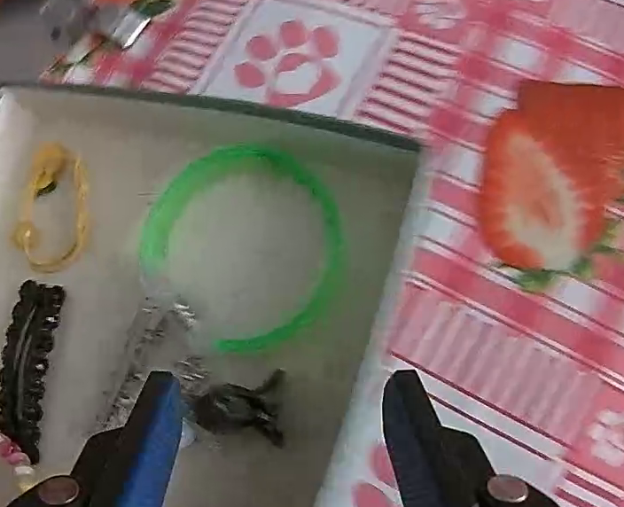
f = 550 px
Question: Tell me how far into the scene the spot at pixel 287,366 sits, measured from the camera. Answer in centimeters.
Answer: I'd say 19 centimeters.

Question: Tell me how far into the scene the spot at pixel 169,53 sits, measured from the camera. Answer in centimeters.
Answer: I'd say 25 centimeters.

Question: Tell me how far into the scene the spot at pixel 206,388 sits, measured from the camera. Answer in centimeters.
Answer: I'd say 19 centimeters.

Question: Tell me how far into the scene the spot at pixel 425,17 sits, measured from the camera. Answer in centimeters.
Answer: I'd say 21 centimeters.

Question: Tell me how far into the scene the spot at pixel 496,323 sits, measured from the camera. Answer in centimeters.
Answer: I'd say 18 centimeters.

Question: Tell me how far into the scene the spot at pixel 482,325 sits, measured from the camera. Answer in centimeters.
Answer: I'd say 18 centimeters.

